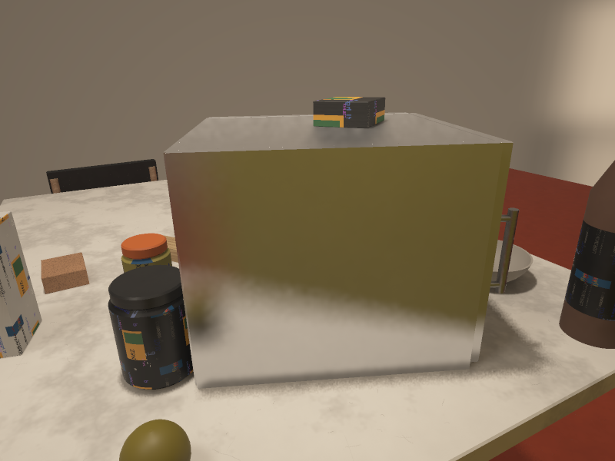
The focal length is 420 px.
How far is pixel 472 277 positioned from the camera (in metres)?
0.44

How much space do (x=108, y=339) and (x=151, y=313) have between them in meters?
0.17

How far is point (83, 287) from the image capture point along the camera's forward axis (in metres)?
0.69

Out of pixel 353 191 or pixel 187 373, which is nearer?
pixel 353 191

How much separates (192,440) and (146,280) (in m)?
0.17

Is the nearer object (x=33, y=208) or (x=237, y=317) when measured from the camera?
(x=237, y=317)

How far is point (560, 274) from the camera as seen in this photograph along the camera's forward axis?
704mm

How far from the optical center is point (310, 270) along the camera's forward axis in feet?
1.39

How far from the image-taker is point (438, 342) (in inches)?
18.51

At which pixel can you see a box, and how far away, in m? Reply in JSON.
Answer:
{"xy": [64, 273], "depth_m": 0.672}

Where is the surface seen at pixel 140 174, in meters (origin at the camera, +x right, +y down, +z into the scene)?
(-0.734, -0.245, 1.844)

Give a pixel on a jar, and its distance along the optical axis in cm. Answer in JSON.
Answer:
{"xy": [151, 326], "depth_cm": 43.0}

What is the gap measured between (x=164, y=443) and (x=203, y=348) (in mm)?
121

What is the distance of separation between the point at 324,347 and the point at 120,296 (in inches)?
8.66

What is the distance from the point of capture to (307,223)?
40.6 centimetres

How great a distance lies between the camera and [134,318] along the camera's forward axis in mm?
424

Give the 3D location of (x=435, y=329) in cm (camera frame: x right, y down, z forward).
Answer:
(14.1, 11.0, 46.4)

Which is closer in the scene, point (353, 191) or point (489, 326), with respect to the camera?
point (353, 191)

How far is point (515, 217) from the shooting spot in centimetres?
45.8
